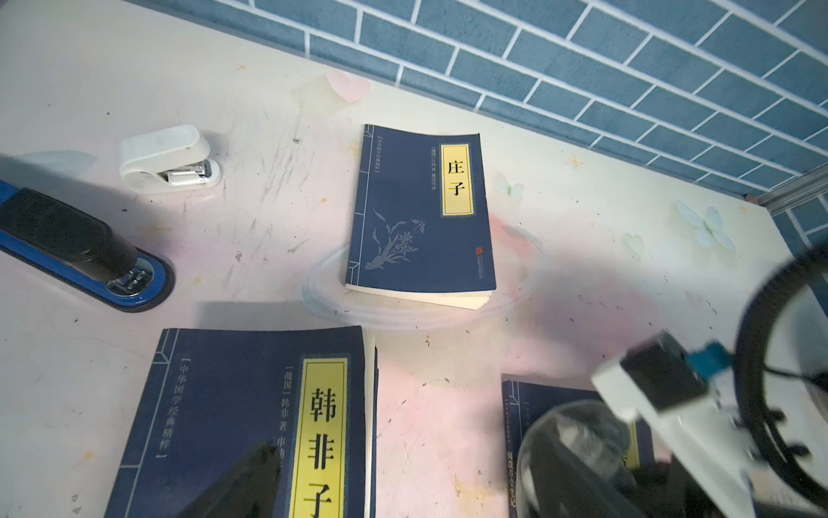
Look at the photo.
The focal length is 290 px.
Are my fingertips within 10 cm of the blue stapler @ column 110, row 279? (Y/N) -> N.
Which side of the fingers is the white stapler @ column 165, row 162 on, and how far over? Answer in a sentence. -> The left/right gap between the gripper fingers and the white stapler @ column 165, row 162 measures 18.2 cm to the left.
camera image wise should i go up or down to be aiming at the white stapler @ column 165, row 162
Answer in a sentence. -> Aiming the end effector at the white stapler @ column 165, row 162 requires, in the camera image, a move up.
Measured only along the gripper's pointing direction, how far away from the fingertips is the book @ column 421, row 238? Answer in a sentence. -> The book @ column 421, row 238 lies ahead of the gripper tips, along the gripper axis, by 19.6 cm.
Is the target, the book @ column 421, row 238, left or right of where the fingers are? Answer in a sentence. -> The book @ column 421, row 238 is positioned to the gripper's right.
Find the depth of the white stapler @ column 165, row 162. Answer in a sentence. -> The distance between the lens and the white stapler @ column 165, row 162 is 22.1 cm.
